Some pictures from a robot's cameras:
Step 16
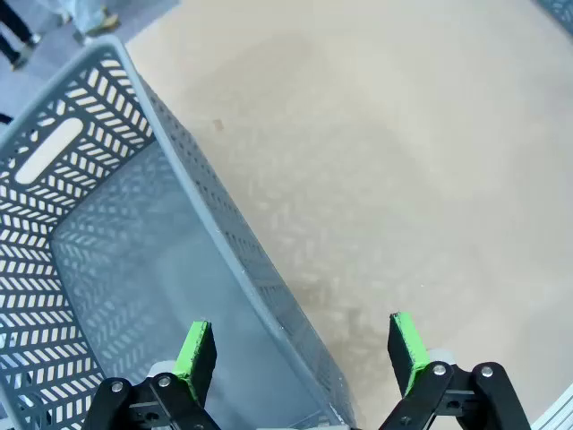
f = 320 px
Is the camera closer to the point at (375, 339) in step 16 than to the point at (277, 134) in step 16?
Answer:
Yep
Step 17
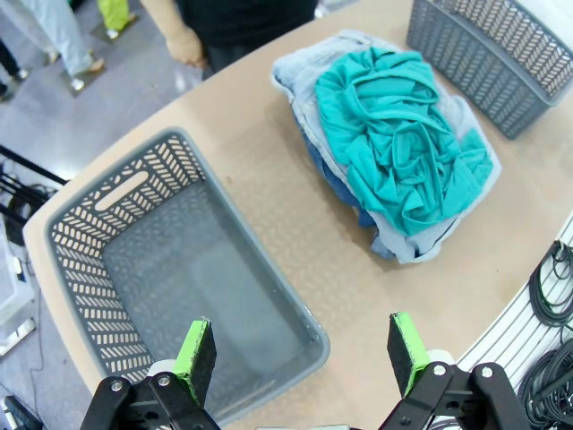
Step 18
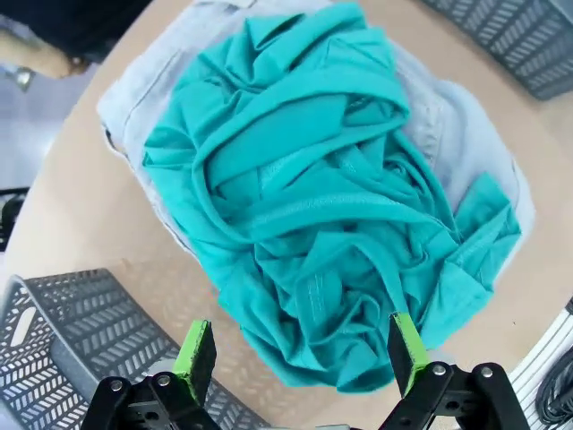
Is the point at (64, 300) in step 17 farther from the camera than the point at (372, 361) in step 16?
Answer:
Yep
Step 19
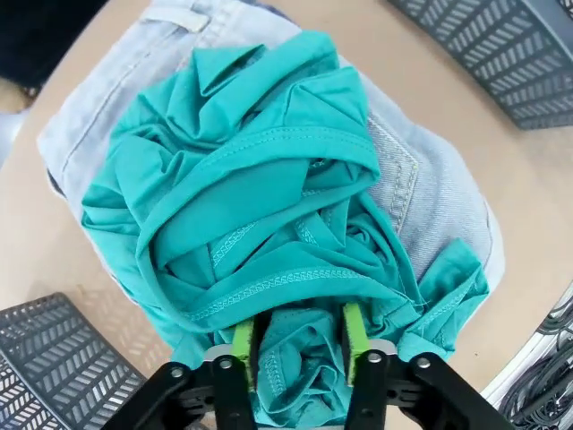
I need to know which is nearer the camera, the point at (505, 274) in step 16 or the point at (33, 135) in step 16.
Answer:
The point at (33, 135) in step 16
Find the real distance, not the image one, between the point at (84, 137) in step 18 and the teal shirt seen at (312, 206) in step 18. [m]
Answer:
Approx. 0.314 metres
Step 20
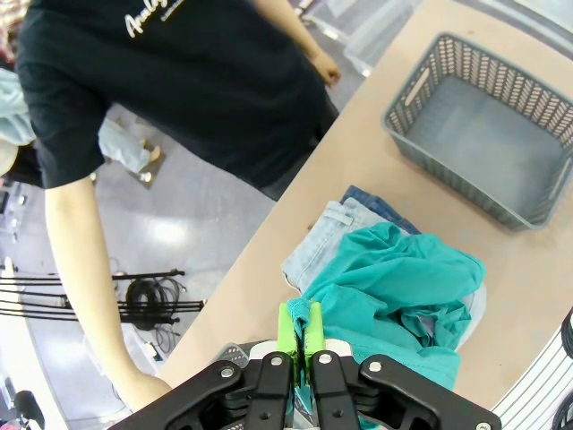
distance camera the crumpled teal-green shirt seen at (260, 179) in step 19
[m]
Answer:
Approx. 0.139 metres
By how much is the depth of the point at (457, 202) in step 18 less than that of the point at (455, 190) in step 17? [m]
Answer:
0.158 metres
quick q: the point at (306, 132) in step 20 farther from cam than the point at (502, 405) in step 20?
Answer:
Yep
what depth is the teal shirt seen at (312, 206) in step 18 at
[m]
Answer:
Approx. 0.156 metres
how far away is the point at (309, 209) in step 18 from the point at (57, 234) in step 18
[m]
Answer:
Approx. 0.350 metres
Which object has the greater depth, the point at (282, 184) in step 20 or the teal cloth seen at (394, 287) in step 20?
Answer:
The point at (282, 184) in step 20
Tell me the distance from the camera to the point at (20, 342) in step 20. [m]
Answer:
Approx. 1.274 metres
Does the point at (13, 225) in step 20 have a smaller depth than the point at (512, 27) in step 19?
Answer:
Nope
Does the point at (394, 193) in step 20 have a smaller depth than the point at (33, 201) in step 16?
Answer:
Nope
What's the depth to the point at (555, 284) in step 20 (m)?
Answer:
Approx. 0.415 metres
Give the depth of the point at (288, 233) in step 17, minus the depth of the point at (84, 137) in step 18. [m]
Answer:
0.113 metres
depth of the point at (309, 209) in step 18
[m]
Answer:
Approx. 0.156 metres
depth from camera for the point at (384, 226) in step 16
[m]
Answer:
Approx. 0.247 metres
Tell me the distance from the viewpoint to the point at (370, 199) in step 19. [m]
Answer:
Approx. 0.162 metres
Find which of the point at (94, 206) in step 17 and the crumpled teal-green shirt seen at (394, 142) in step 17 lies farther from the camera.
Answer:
The point at (94, 206) in step 17
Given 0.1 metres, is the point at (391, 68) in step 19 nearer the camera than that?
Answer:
Nope
